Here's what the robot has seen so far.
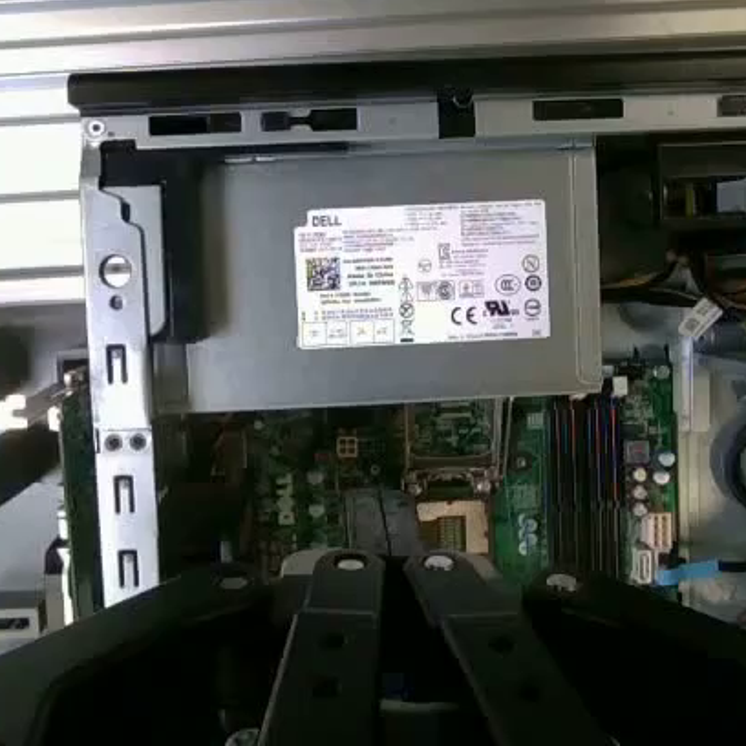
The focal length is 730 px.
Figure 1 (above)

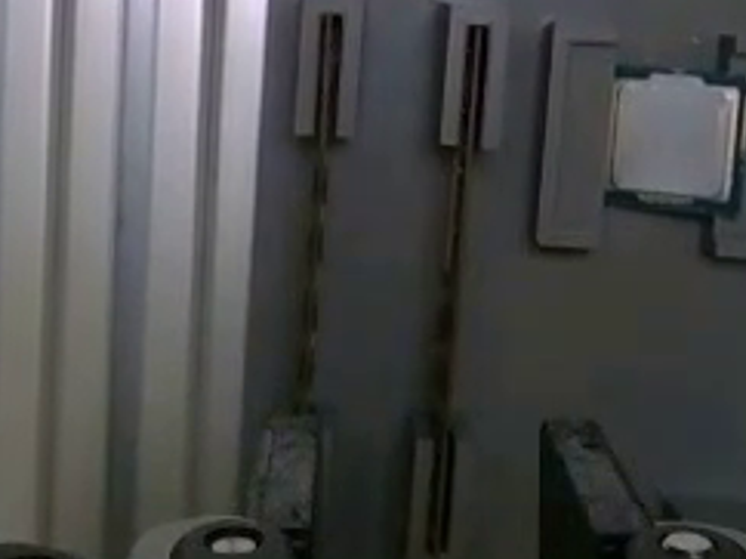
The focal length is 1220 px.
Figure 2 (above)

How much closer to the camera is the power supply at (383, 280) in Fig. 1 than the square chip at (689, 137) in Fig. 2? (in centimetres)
9.3cm.
